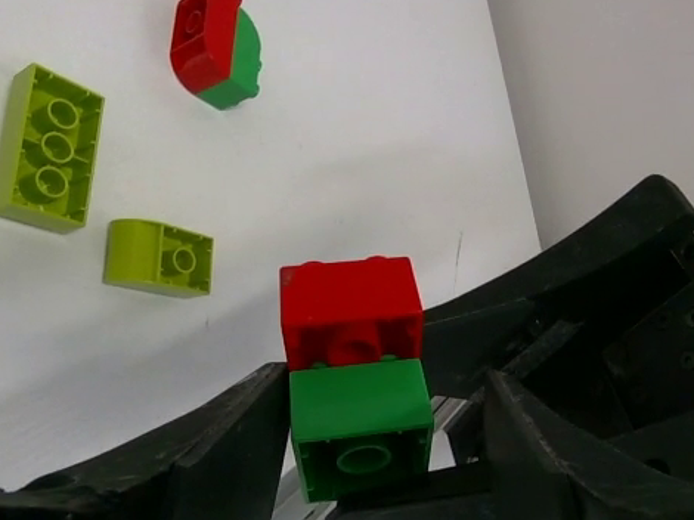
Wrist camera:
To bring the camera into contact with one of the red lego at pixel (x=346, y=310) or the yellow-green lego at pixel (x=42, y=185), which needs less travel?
The red lego
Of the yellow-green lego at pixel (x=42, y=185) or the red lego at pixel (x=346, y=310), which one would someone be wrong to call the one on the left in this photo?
The red lego
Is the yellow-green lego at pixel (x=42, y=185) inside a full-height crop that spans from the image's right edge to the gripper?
No
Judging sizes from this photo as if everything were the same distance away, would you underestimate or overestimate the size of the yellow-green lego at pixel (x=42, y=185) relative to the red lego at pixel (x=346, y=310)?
Underestimate
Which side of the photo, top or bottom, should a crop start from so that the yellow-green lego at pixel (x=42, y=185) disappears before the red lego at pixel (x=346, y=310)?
Top
